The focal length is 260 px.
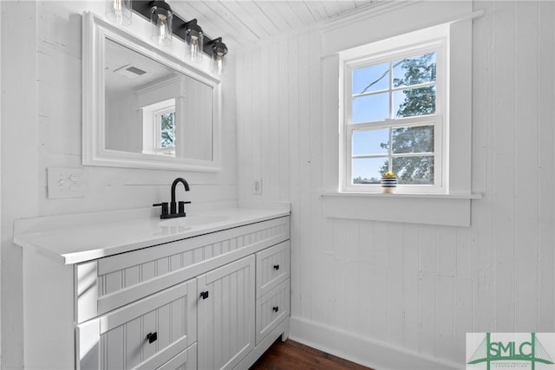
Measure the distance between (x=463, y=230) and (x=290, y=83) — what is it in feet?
4.78

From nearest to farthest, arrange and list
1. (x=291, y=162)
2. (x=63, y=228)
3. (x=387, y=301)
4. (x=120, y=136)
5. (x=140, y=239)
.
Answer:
1. (x=140, y=239)
2. (x=63, y=228)
3. (x=120, y=136)
4. (x=387, y=301)
5. (x=291, y=162)

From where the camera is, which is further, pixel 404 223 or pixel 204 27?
pixel 204 27

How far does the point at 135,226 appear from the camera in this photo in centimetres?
123

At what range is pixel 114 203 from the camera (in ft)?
4.42

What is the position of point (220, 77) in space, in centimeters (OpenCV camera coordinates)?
(-44, -83, 200)

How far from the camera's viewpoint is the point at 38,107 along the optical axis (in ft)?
3.59

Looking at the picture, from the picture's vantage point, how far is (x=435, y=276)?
149 cm

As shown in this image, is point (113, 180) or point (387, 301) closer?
point (113, 180)

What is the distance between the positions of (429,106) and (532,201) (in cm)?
73

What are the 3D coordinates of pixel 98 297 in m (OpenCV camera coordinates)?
(-0.56, 0.35, 0.81)

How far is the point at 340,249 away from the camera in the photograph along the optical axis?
1756 millimetres

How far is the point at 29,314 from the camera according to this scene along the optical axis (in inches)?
41.1

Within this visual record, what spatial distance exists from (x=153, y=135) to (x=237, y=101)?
869mm

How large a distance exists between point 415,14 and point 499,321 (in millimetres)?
1772

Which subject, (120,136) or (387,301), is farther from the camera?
(387,301)

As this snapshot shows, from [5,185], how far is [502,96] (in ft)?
7.55

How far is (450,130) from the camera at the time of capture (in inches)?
57.1

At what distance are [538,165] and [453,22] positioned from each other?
0.88 metres

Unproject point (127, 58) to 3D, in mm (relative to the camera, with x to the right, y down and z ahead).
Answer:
(-812, -683, 1394)

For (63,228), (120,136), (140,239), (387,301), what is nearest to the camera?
(140,239)

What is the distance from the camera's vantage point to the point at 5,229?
1.01m

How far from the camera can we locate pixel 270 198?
6.60ft
